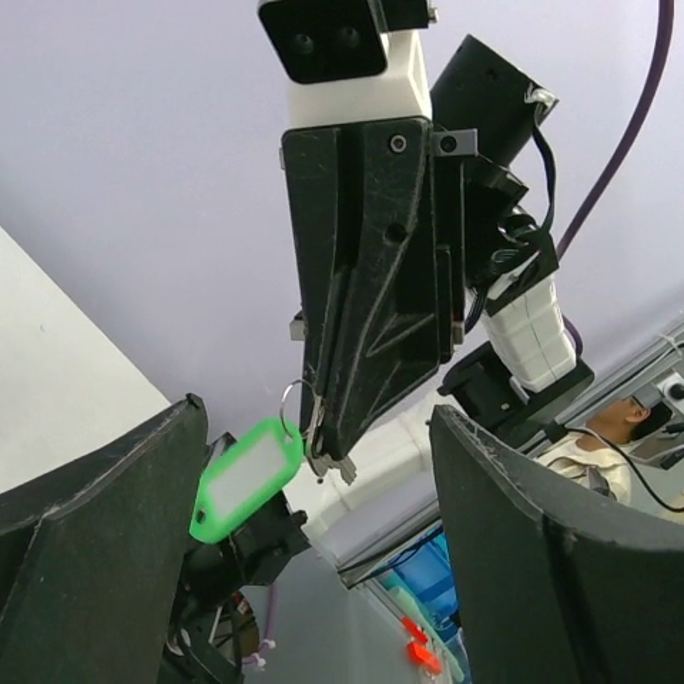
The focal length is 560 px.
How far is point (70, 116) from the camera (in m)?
0.741
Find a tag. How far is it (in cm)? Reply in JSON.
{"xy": [261, 462], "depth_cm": 16.6}
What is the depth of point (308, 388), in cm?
18.6
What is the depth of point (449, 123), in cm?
27.4
